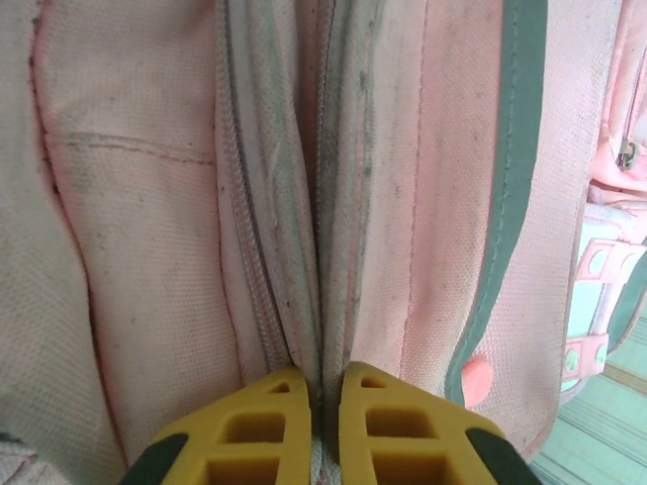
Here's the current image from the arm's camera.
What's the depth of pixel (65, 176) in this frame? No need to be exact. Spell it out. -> Seven centimetres.
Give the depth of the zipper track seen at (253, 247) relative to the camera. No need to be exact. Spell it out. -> Eight centimetres.
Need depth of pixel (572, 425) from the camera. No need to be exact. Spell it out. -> Seventy-one centimetres.
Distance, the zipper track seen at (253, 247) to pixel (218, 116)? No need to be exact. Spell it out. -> Three centimetres.
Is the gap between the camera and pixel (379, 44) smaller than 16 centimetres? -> Yes.
